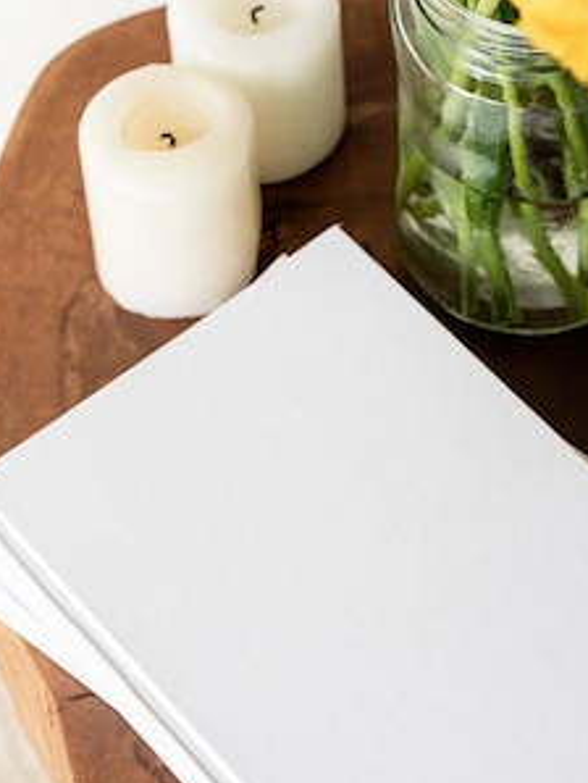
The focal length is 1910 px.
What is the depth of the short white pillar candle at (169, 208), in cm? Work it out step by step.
Endpoints: (169, 64), (169, 320)
True size ≈ 10.9 cm
Size in pixels = 320 − 64 = 256 px
Depth = focal length × true size ÷ size in pixels = 1910 × 10.9 ÷ 256 = 81.3 cm
